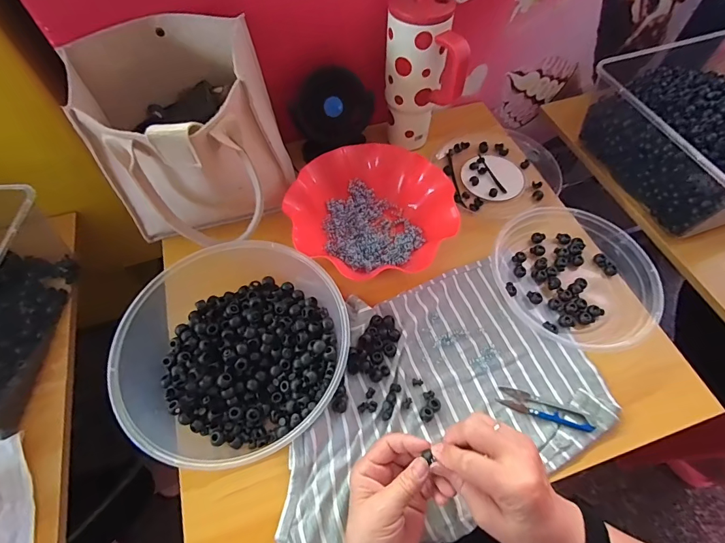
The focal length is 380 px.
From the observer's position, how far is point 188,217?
0.508 meters

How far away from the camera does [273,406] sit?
0.421 m

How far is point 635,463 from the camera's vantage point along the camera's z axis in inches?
34.90

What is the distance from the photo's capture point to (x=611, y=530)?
0.325 meters

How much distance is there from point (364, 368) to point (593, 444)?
0.860ft

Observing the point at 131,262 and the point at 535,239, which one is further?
the point at 131,262

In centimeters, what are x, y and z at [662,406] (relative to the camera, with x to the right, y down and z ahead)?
(34.5, 15.5, 43.8)

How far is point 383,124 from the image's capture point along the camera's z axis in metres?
0.646

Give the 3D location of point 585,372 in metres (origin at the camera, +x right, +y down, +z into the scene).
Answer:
(0.265, 0.120, 0.454)

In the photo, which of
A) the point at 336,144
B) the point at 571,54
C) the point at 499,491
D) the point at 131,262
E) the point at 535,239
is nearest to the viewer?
the point at 499,491

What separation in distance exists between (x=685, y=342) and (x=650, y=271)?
447 mm

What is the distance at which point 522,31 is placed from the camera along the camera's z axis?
0.639m

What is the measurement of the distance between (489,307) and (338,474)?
0.273 m

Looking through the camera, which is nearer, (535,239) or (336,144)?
(535,239)

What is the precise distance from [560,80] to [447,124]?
0.269 meters

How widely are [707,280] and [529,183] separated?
0.965ft

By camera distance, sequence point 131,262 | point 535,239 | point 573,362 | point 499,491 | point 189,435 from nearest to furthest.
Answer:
point 499,491, point 189,435, point 573,362, point 535,239, point 131,262

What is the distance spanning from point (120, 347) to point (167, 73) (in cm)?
36.5

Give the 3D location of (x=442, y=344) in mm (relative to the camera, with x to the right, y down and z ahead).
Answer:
(99, 91, 471)

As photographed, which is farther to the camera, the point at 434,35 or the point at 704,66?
the point at 704,66

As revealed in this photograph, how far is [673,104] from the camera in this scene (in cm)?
58.4

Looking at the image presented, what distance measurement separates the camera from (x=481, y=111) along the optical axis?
0.717 meters

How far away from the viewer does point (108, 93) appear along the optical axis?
1.566 ft
